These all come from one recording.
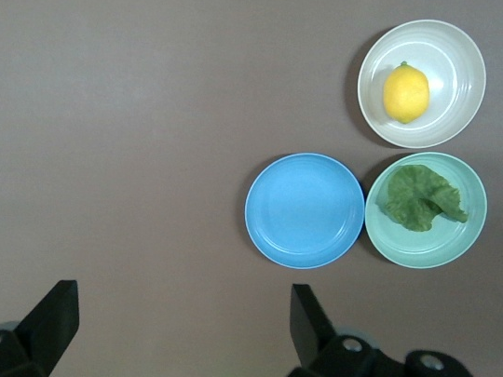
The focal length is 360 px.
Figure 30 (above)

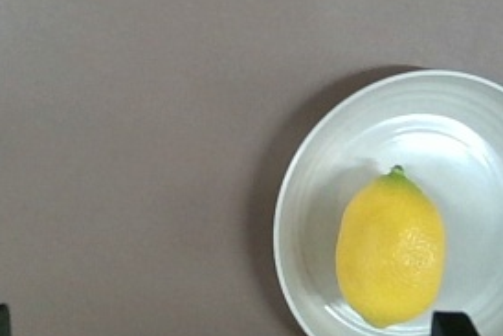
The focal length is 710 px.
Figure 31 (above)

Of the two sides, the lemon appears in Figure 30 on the right.
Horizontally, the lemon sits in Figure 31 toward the right.
